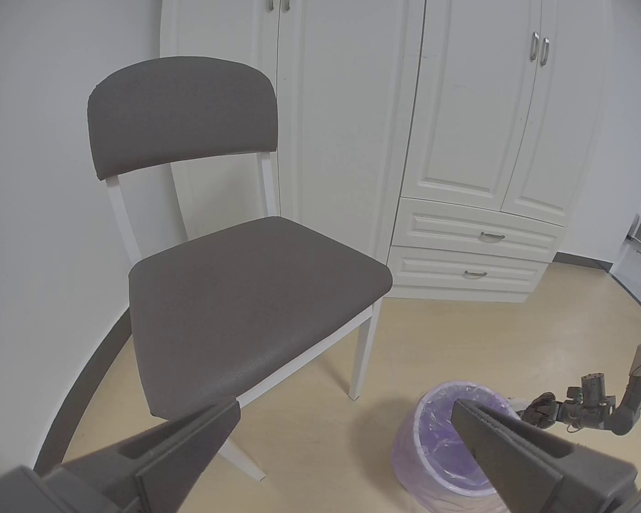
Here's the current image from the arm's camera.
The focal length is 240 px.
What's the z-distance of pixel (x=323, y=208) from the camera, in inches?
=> 31.7 inches
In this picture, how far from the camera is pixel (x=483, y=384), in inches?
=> 23.6 inches
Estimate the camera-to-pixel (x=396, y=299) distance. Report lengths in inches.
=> 38.6 inches
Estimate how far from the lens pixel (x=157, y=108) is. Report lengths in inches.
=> 13.7 inches
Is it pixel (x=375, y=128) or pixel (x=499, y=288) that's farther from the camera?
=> pixel (x=499, y=288)
